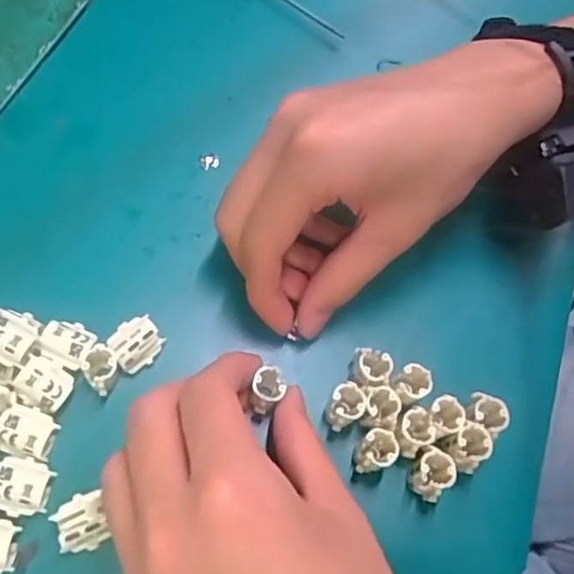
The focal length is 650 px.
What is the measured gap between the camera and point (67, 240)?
12.07 inches

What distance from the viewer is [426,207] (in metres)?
0.269

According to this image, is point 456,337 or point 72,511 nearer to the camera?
point 72,511

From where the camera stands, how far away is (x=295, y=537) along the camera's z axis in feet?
0.673

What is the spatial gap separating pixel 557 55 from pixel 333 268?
0.454ft

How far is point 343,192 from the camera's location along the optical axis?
0.252m

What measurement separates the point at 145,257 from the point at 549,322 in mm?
202

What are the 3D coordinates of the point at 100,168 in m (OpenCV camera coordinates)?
(-0.096, -0.061, 0.325)

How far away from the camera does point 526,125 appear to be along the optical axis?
281mm

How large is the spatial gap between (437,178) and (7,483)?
205 mm

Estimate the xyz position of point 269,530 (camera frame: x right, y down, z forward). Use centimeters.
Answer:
(-0.6, 7.0, 20.1)

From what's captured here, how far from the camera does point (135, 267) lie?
31.2 cm

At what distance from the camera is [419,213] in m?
0.270

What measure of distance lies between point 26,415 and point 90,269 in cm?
7.4

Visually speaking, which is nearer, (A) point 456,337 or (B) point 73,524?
(B) point 73,524

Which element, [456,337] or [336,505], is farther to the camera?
[456,337]

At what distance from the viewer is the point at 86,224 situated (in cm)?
31.1

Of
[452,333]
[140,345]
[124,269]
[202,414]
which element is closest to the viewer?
[202,414]

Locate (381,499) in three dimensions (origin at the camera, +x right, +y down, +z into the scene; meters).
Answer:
(0.039, 0.088, 0.290)

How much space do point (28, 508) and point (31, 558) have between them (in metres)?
0.018

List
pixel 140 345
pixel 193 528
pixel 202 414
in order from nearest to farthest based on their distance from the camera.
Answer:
1. pixel 193 528
2. pixel 202 414
3. pixel 140 345

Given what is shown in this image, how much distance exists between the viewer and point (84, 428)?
0.275 meters

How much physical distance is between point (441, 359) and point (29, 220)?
21.4cm
